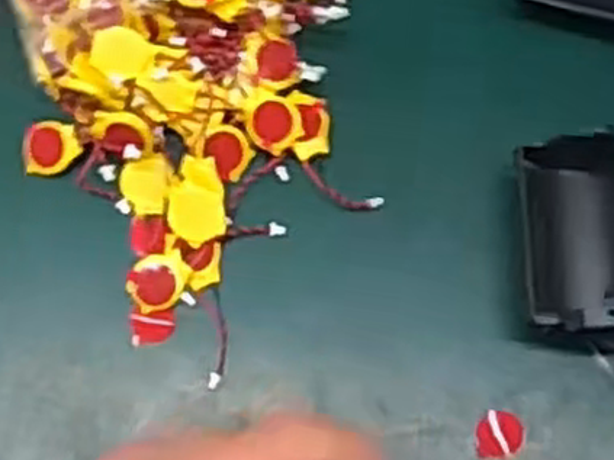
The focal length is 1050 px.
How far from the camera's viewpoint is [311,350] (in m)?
0.38

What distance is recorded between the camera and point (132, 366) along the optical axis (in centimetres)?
37.5

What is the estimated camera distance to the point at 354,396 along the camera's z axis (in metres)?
0.37

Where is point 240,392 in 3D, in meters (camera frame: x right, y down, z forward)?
(-0.024, 0.057, 0.372)

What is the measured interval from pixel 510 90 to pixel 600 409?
120 mm

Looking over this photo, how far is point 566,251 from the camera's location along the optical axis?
370 mm

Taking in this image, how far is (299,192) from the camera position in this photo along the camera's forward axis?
38.9cm

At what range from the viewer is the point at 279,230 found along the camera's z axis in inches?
15.21

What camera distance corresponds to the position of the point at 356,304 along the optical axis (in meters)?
0.38

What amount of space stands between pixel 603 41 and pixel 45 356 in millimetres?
237

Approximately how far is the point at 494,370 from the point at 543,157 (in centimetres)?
7.8

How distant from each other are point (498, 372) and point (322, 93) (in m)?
0.12

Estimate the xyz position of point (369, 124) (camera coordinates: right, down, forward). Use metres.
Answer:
(0.023, -0.040, 0.393)

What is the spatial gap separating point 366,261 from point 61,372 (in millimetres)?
117

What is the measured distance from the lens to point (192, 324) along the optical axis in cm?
37.7

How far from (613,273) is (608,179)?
34 mm

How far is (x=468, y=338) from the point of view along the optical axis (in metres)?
0.38

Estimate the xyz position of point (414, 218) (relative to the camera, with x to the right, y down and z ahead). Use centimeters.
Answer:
(3.9, -0.4, 38.7)
